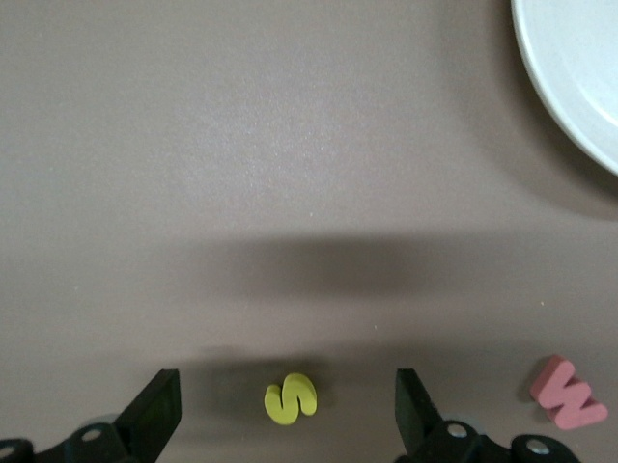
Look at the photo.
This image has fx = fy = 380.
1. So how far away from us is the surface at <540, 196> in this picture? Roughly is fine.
0.18 m.
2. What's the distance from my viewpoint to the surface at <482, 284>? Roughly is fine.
0.18 m.
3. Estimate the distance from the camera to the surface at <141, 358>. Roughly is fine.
0.19 m.
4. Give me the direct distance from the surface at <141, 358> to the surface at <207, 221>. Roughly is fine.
0.08 m.
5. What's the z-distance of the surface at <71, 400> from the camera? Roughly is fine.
0.19 m.
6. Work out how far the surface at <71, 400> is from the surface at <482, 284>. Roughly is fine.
0.22 m.
